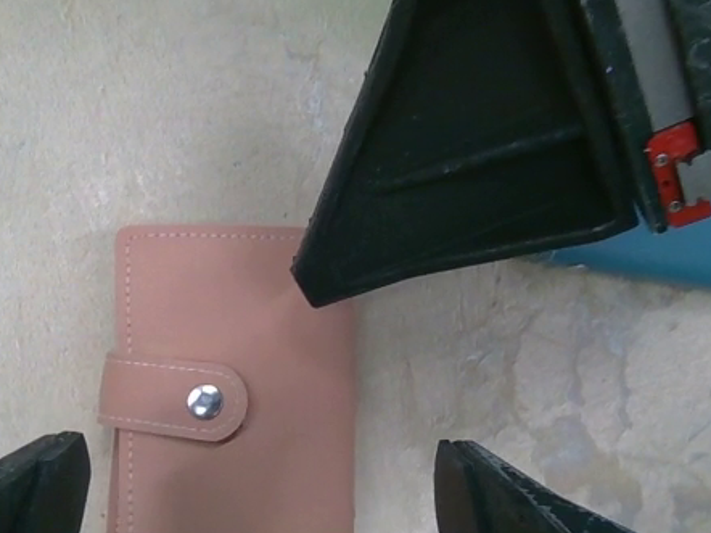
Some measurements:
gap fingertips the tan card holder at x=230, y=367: 5 centimetres
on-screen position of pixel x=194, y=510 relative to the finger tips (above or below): below
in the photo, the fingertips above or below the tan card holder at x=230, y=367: below
